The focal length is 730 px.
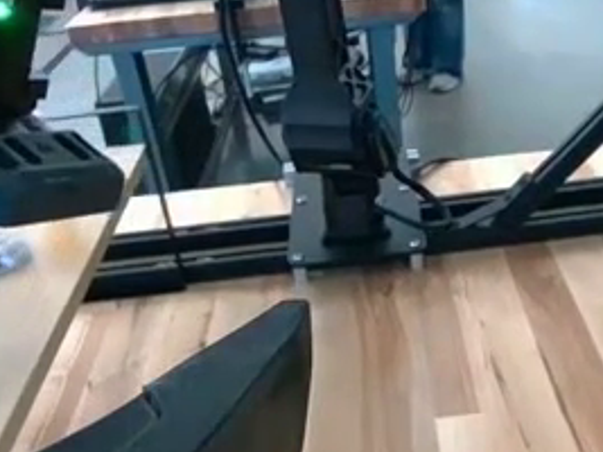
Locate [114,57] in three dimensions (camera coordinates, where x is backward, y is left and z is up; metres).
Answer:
(-1.662, 0.398, 0.366)

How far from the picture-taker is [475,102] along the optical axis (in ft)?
9.356

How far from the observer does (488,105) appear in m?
2.811

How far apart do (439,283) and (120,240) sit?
31.5 cm

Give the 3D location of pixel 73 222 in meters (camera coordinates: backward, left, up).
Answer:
(-0.520, 0.150, 0.003)

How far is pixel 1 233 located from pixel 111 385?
0.152 m

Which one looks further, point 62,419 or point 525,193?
point 525,193

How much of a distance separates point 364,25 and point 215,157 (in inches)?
37.84

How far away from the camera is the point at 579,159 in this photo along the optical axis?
62.2cm

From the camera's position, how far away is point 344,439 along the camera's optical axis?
1.659ft

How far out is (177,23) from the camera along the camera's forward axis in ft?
5.281

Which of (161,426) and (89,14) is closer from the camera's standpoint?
(161,426)

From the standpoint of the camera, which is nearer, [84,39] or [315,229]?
[315,229]

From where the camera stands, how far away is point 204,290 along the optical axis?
0.690m

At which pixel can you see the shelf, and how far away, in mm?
(50, 288), 455 mm

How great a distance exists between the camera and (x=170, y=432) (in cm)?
6.9

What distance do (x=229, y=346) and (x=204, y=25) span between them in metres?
1.594

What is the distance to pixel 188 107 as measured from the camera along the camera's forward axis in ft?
7.092
